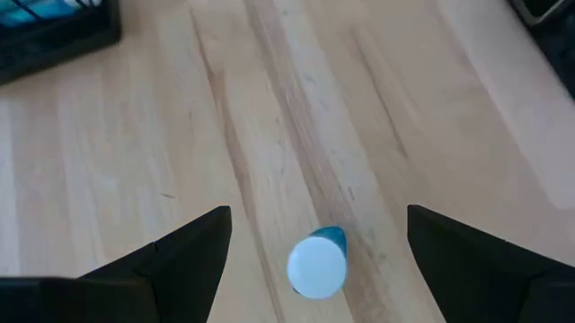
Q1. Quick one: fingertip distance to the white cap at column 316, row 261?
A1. 1.8 centimetres

